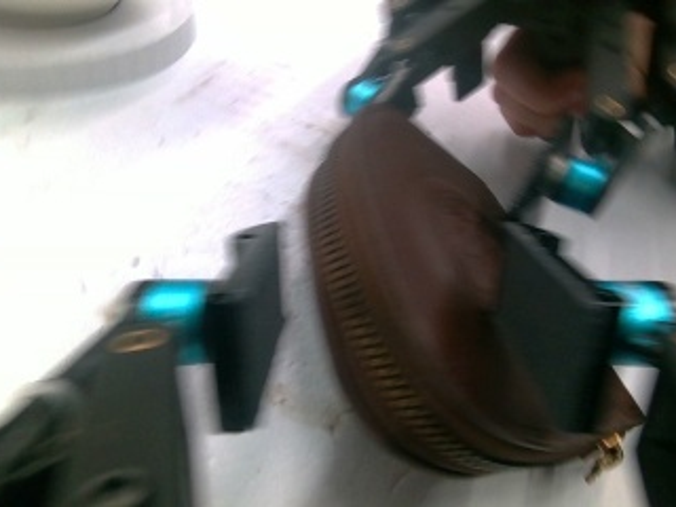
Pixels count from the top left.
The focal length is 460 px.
> How far away does the pouch at [410, 263] sit from the point where this was shot, in inches?
4.0 inches
> How far away does the spot at pixel [349, 303] sit from the point where this was shot, in inches?
3.9 inches
> How far away does the spot at pixel [429, 336] sit from the point where this was shot, in inches?
3.9 inches
> How far away does the spot at pixel [239, 374] sit from the point where this was shot, in inches?
3.1 inches
